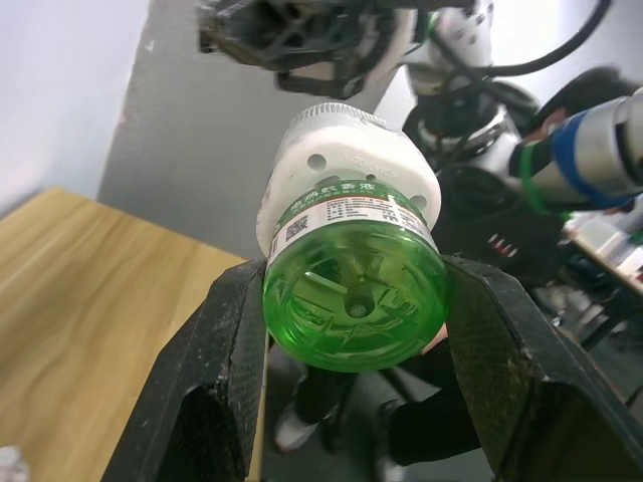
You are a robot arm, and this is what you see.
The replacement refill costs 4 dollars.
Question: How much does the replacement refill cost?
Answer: 4 dollars

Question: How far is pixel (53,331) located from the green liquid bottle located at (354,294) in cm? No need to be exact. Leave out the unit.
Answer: 32

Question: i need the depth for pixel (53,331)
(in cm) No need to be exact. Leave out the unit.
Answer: 32

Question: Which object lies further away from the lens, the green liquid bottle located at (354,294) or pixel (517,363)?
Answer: green liquid bottle located at (354,294)

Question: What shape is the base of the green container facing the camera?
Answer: The base of the green container is round.

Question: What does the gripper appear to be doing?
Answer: It appears to be holding a white device with a green bottle attached between its fingers.

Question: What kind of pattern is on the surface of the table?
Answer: Light wood grain

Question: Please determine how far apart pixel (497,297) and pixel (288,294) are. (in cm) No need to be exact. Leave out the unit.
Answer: 4

